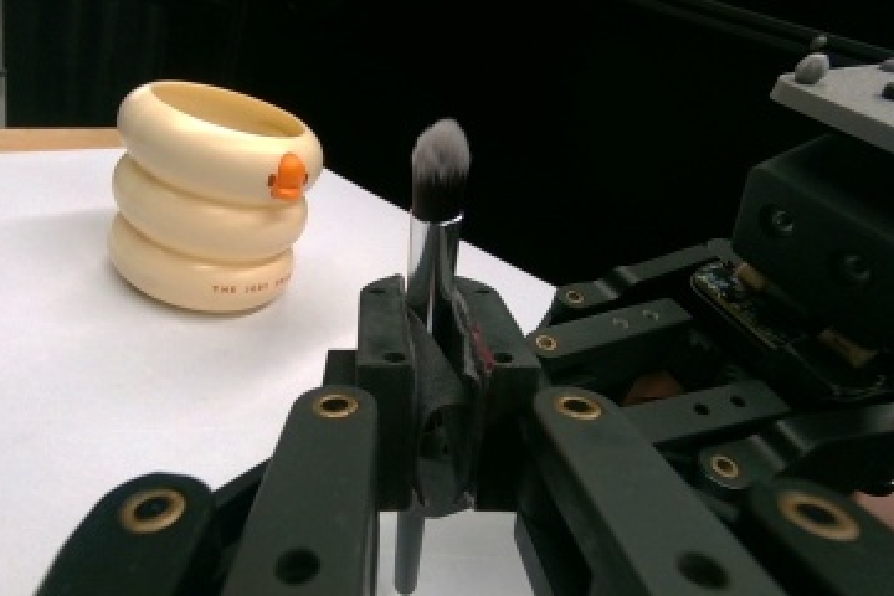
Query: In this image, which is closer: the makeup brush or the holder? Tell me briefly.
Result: Closer: the makeup brush
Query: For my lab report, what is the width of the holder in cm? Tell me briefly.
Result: I'd estimate 10 centimeters.
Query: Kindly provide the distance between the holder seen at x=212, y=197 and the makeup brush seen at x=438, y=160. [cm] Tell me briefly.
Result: They're about 18 centimeters apart.
